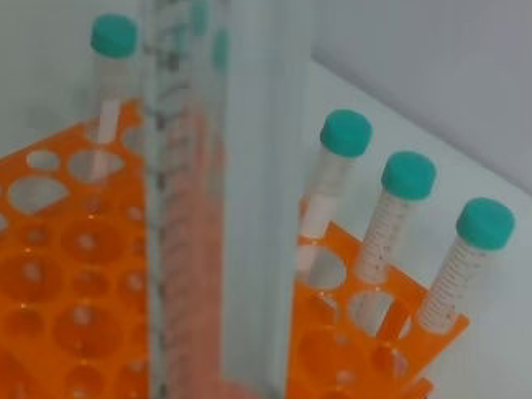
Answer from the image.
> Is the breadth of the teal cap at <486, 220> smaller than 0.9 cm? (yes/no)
no
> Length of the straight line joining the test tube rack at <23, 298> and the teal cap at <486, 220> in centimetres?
Around 19 cm.
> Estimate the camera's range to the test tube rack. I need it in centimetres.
41 cm, roughly.
